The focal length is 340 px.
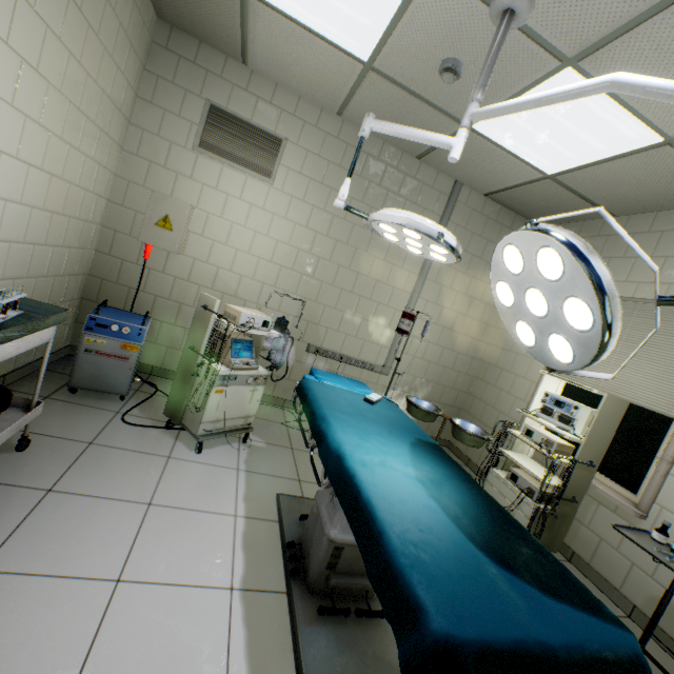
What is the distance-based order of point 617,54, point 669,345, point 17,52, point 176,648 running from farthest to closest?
point 669,345 > point 617,54 > point 17,52 > point 176,648

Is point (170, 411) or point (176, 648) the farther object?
point (170, 411)

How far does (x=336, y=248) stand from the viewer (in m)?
3.91

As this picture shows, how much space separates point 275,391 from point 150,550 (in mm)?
2445

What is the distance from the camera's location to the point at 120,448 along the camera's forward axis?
92.3 inches

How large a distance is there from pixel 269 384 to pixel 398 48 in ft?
11.0

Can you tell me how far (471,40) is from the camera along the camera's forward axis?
6.96 feet

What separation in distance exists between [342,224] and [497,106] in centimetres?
228

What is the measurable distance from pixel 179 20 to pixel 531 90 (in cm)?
301

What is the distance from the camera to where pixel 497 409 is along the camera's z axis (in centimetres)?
426

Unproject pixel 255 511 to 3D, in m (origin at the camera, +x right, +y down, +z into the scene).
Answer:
(-0.54, 1.14, 2.21)

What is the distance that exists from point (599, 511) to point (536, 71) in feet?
11.3

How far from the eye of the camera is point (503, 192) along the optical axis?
392cm

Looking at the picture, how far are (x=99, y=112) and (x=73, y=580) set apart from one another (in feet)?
10.3

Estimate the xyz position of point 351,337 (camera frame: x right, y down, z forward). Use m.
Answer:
(0.18, 0.01, 4.18)

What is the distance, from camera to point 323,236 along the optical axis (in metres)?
3.85

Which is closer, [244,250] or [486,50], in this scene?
[486,50]

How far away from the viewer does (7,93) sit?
1771mm

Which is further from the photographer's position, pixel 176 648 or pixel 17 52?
pixel 17 52

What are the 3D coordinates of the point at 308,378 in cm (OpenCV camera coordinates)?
(-20, 29, 237)

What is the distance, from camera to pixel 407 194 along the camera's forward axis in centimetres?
398

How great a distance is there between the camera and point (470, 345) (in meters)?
4.64

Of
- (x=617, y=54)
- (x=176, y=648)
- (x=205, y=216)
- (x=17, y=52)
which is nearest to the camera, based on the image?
(x=176, y=648)
